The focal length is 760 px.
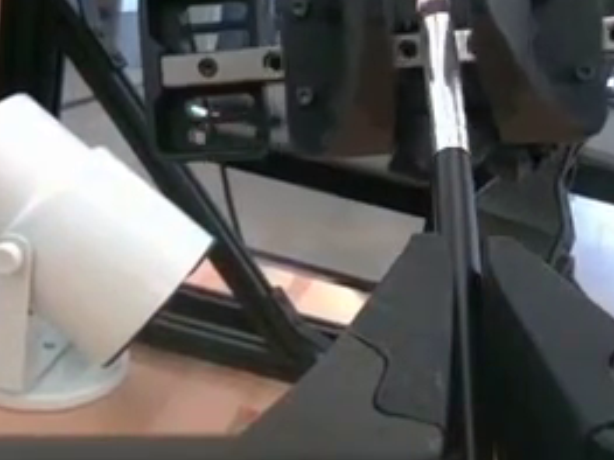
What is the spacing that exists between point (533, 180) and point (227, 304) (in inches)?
10.30

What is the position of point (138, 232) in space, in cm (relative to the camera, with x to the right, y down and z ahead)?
(-9.8, 0.1, 46.7)

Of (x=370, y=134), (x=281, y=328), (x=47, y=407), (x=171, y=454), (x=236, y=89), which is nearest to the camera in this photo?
(x=171, y=454)

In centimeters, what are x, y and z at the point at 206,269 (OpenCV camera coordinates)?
(-8.5, 3.4, 68.0)

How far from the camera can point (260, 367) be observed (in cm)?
57.2

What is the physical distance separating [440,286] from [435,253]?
1.1cm

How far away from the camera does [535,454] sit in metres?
0.07

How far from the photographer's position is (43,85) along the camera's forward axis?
0.53 metres

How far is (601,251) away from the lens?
3596 mm

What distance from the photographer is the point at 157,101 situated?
23.6 cm

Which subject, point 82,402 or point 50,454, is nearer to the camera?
point 50,454

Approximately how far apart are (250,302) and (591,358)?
498mm

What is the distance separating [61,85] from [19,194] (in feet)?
0.39

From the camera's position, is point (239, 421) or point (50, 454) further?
point (239, 421)

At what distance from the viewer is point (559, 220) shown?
1.591ft

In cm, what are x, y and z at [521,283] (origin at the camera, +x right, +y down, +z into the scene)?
(2.5, 0.6, 8.6)

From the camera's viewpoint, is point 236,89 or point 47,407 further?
point 47,407

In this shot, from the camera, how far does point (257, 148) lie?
234 millimetres

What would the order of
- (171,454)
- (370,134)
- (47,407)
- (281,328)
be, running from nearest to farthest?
(171,454) → (370,134) → (47,407) → (281,328)

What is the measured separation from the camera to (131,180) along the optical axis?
0.49 metres

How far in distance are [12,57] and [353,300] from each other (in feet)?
1.16

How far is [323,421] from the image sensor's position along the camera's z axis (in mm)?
61

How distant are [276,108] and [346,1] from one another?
0.06 metres
